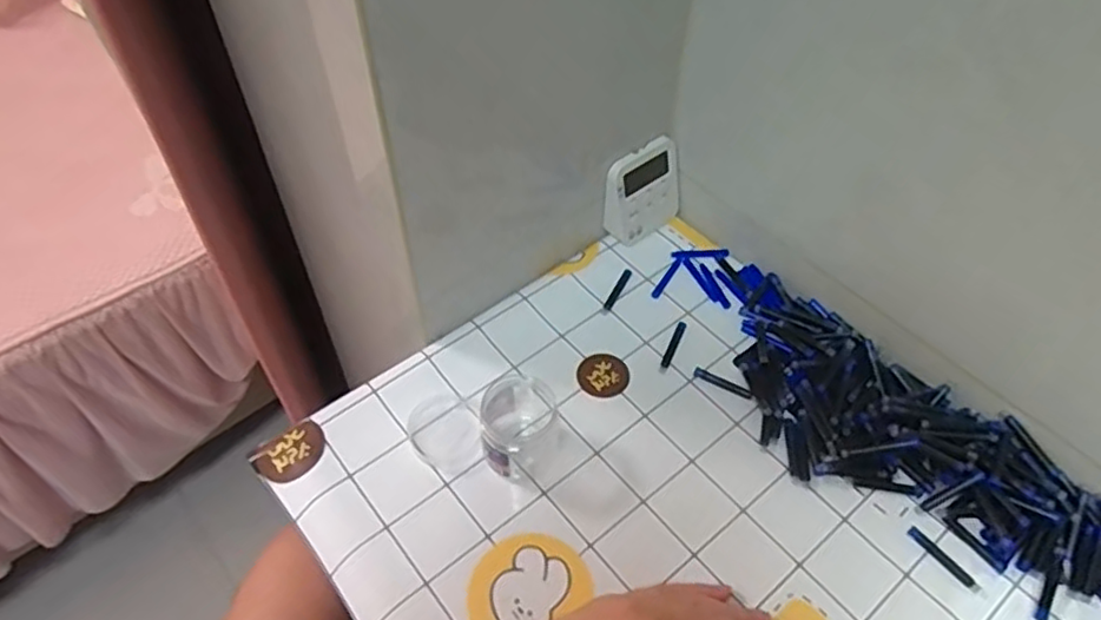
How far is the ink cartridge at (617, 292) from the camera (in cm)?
61.8
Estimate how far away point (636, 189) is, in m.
0.63
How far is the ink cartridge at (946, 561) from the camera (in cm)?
47.7
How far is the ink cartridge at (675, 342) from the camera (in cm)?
58.4
